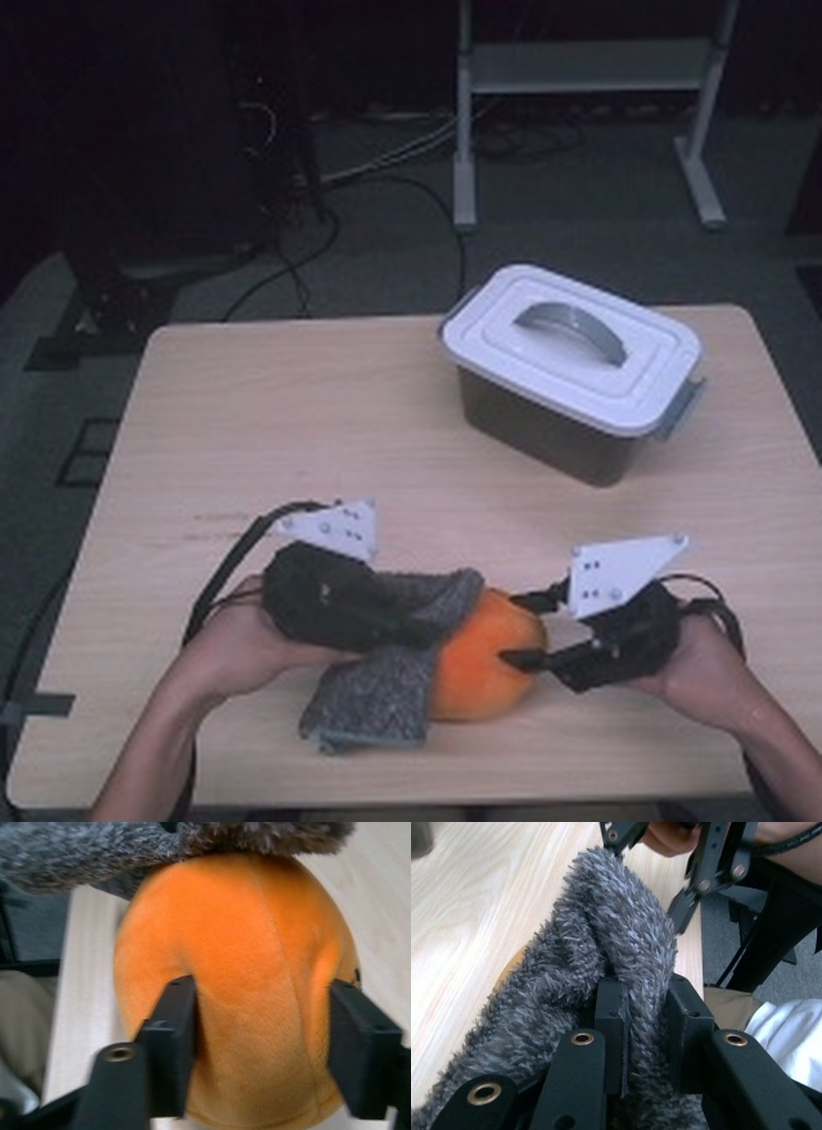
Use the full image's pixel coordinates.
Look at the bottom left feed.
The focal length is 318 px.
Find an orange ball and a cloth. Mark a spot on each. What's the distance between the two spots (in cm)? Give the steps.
Orange ball: pixel (246, 948), depth: about 8.6 cm
Cloth: pixel (137, 830), depth: about 11.6 cm
Difference in the image plane: about 6.0 cm
Depth difference = 11.6 - 8.6 = 3.0 cm
Distance = sqrt(difference in the image plane^2 + depth difference^2) = sqrt(6.0^2 + 3.0^2) = 6.7 cm
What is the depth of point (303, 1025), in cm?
8.6
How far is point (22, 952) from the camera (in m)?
1.047
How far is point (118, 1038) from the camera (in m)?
0.193
